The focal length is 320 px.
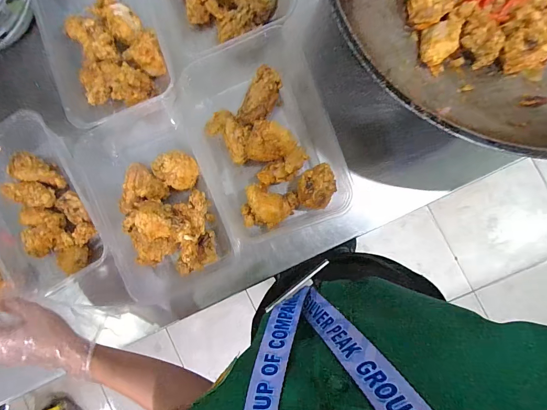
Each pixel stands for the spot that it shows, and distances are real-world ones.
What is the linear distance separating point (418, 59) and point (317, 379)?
39.9cm

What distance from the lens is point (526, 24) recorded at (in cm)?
42.5

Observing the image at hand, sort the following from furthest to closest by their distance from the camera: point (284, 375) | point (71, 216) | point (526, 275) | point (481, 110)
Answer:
point (526, 275), point (71, 216), point (481, 110), point (284, 375)

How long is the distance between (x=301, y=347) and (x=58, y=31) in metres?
0.55

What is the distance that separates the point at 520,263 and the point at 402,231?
43.4 centimetres

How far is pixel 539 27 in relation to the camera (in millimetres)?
420

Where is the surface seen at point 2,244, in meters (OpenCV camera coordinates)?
(-0.412, 0.059, 0.433)

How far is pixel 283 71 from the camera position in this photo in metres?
0.47

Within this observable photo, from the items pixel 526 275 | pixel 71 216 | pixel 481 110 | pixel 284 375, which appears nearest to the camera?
pixel 284 375

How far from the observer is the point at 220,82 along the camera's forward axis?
0.46 m

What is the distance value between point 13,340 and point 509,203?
157.0 centimetres

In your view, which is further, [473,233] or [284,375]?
[473,233]

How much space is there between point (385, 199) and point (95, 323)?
1.528 ft

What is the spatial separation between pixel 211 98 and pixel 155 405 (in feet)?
1.35

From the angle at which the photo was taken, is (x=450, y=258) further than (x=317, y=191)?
Yes

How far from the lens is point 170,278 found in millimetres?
456

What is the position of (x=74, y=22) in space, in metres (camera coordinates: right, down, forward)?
(-0.290, -0.262, 0.447)

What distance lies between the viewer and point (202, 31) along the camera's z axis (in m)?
0.48

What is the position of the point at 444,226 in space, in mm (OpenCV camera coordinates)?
(676, 96, 1356)

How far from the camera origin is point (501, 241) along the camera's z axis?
4.429ft

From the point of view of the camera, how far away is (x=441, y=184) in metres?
0.45

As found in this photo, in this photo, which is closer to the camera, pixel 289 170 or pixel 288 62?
pixel 289 170

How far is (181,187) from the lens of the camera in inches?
17.30
